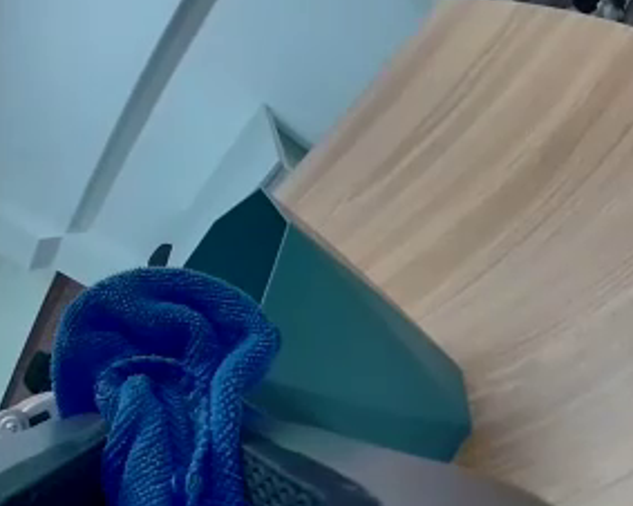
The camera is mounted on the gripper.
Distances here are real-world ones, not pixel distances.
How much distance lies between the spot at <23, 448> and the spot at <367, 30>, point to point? 237.0 cm
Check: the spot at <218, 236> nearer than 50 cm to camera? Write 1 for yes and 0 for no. 1
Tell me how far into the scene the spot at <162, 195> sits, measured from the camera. 231.4 cm
